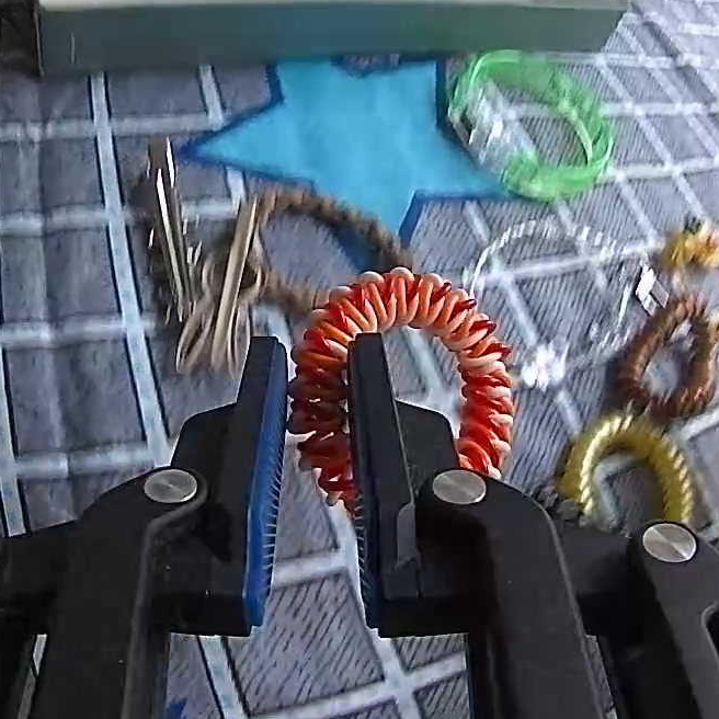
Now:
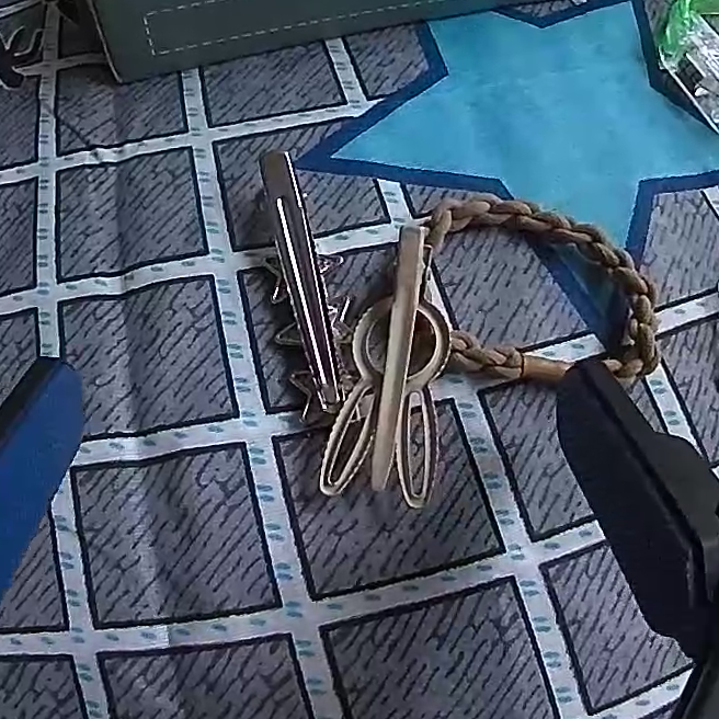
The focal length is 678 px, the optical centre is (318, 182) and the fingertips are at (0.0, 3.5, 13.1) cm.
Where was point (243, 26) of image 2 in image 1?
[140, 48]
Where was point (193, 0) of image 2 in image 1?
[108, 25]
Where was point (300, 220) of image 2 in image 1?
[173, 191]
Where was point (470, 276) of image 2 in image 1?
[284, 242]
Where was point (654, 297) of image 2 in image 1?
[414, 270]
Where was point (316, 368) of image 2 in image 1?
[176, 290]
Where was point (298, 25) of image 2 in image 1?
[180, 52]
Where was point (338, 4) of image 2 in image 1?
[211, 41]
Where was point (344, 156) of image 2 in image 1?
[204, 152]
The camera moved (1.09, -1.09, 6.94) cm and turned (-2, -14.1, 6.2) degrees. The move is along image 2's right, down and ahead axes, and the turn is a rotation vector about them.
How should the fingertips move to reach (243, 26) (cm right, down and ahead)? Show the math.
In image 1: (140, 48)
Lens distortion: too large to triangulate
Estimated depth ≈ 18.5 cm
Right of the camera = (x − centre x) × depth ÷ focal length = (243 − 318) × 18.5 ÷ 678 = -2.0 cm
Down from the camera = (y − centre y) × depth ÷ focal length = (26 − 182) × 18.5 ÷ 678 = -4.3 cm
From the fingertips = (right, down, depth) − fingertips = (-2.0, -4.3, 18.5) − (0.0, 3.5, 13.1) = (-2.0, -7.8, 5.4) cm
Would closing now pinch that exact spot? no
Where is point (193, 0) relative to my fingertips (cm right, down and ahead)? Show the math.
In image 1: (108, 25)
Lens distortion: too large to triangulate
Estimated depth ≈ 17.3 cm
Right of the camera ≈ -3.3 cm
Down from the camera ≈ -4.8 cm
From the fingertips = (right, down, depth) − fingertips = (-3.3, -4.8, 17.3) − (0.0, 3.5, 13.1) = (-3.3, -8.3, 4.2) cm
Would closing now pinch that exact spot? no
